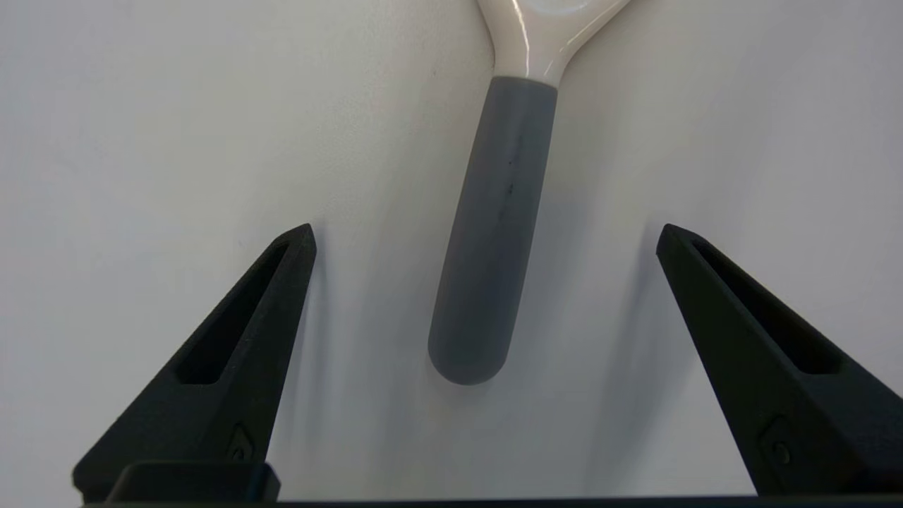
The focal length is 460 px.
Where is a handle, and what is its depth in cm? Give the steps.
Location: (481, 283)
Edge pixels: (460, 383), (524, 79)
Apparent size = √((524 − 460)² + (383 − 79)²) = 311 px
True size ≈ 8.2 cm
Depth = focal length × true size / apparent size = 460 × 8.2 / 311 = 12.1 cm
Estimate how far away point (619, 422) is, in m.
0.159
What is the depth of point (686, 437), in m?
0.162
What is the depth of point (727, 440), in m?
0.164
